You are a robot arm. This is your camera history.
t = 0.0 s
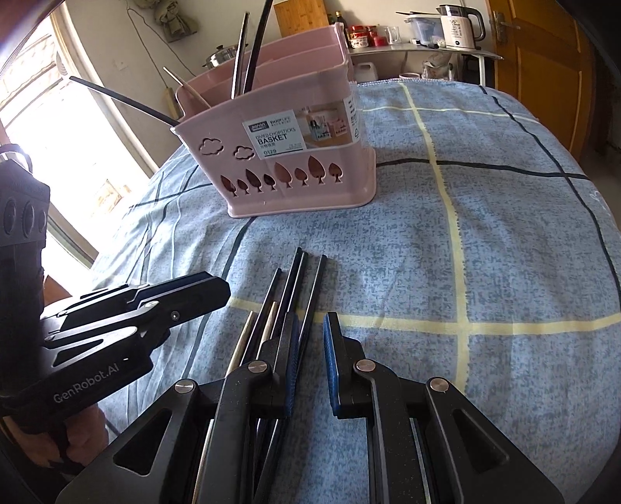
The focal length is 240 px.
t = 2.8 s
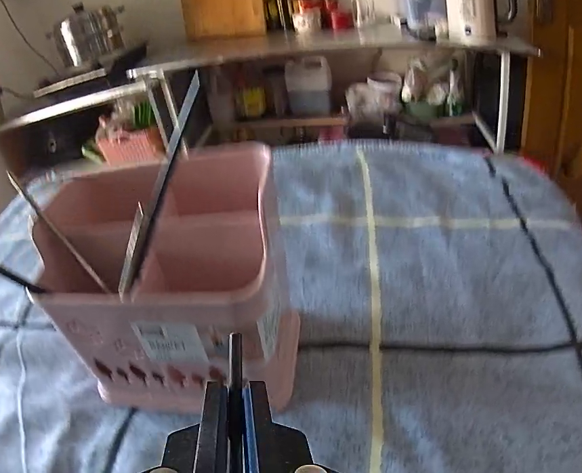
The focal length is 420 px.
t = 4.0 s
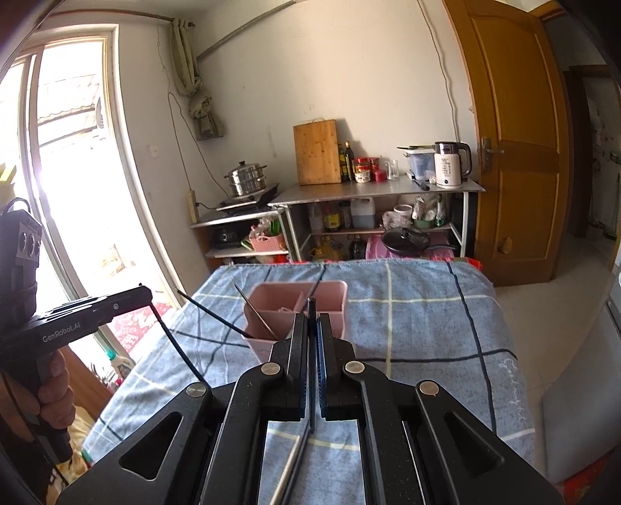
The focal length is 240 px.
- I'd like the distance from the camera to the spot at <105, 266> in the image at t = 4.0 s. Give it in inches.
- 115.7 inches.
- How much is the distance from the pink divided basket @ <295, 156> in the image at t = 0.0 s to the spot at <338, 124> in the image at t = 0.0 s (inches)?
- 1.6 inches.
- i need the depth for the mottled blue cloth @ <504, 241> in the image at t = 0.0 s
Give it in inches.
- 4.8 inches.
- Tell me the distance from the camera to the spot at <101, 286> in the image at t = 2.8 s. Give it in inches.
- 9.9 inches.
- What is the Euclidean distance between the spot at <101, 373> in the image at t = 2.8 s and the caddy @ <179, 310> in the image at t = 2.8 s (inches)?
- 4.4 inches.
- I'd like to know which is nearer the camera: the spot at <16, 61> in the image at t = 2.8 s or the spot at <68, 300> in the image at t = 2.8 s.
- The spot at <68, 300> in the image at t = 2.8 s.
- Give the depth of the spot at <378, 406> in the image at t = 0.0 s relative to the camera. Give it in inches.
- 2.3 inches.
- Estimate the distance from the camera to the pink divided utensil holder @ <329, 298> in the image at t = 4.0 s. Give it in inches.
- 14.0 inches.
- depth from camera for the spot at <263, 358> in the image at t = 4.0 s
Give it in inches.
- 13.4 inches.
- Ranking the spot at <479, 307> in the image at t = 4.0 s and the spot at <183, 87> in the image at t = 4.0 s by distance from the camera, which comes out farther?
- The spot at <183, 87> in the image at t = 4.0 s.
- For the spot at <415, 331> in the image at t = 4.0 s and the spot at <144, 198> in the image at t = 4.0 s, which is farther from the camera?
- The spot at <144, 198> in the image at t = 4.0 s.
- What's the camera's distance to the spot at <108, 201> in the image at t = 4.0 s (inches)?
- 84.2 inches.
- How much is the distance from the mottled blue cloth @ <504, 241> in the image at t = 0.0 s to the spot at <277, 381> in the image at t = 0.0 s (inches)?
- 6.3 inches.
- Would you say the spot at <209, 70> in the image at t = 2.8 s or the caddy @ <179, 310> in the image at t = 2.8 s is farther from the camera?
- The spot at <209, 70> in the image at t = 2.8 s.
